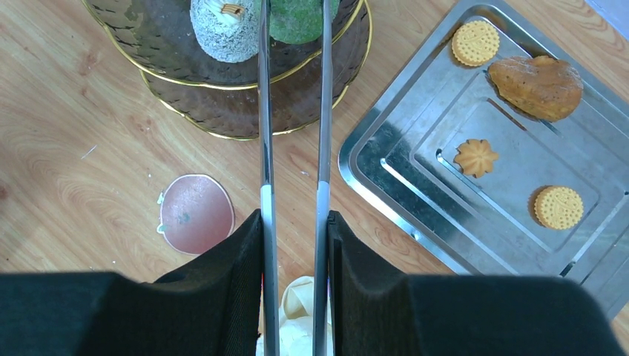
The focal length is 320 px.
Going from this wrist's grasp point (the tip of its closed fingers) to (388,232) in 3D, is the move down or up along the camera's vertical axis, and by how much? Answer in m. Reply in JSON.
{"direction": "down", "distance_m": 0.043}

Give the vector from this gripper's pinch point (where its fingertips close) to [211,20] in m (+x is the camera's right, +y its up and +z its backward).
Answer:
(-0.058, 0.120, -0.055)

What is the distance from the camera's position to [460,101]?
13.81 inches

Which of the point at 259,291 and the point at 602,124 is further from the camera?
the point at 602,124

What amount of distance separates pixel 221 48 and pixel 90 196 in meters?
0.249

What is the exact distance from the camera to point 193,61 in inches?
8.62

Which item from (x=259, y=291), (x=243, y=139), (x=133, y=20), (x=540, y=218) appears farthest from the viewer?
(x=540, y=218)

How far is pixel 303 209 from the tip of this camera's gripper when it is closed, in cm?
20.1

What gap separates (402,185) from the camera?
350 millimetres

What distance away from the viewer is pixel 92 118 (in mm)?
345

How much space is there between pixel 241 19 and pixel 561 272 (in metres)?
0.415

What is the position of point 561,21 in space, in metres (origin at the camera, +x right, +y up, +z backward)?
(0.278, 0.172, -0.352)

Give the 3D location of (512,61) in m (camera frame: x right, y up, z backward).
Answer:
(0.216, 0.123, -0.341)

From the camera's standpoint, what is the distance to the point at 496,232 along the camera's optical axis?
35.3 cm

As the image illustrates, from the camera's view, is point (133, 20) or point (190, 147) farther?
point (190, 147)

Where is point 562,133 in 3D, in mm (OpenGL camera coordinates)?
(280, 47, -353)

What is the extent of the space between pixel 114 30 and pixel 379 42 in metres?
0.253

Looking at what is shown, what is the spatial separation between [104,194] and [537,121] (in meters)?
0.485

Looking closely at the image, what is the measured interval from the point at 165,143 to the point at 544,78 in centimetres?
40.8

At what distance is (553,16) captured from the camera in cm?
35.2

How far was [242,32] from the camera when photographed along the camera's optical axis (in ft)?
0.675

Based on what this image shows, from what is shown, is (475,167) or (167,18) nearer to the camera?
(167,18)

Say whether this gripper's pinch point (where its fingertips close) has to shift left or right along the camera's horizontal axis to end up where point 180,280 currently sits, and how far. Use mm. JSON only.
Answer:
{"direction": "left", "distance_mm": 23}

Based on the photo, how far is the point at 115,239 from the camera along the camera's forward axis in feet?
1.138

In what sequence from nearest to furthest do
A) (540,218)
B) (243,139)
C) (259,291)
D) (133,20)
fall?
(259,291), (133,20), (243,139), (540,218)

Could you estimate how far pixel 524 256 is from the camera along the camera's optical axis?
1.163ft

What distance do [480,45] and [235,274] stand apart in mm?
369
